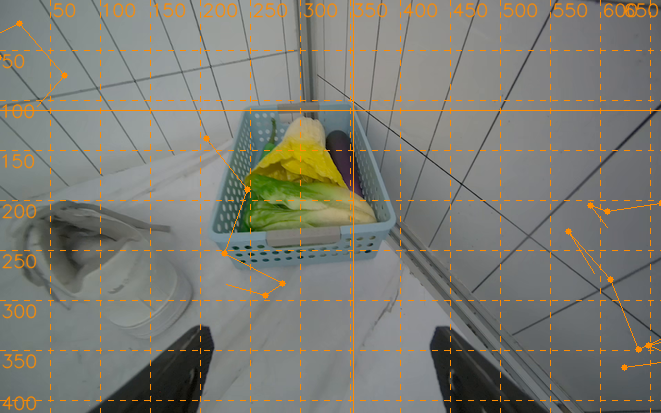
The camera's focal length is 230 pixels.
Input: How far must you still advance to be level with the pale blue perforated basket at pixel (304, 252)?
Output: 16.8 centimeters ahead.
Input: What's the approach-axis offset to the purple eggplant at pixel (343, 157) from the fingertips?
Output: About 33.0 centimeters, forward only.
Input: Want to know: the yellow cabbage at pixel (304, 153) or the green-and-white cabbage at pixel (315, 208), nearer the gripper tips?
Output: The green-and-white cabbage.
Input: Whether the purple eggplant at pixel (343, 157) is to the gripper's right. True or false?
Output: True
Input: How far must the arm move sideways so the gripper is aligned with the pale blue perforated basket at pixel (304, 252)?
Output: Estimate: 2.3 centimeters to the left.
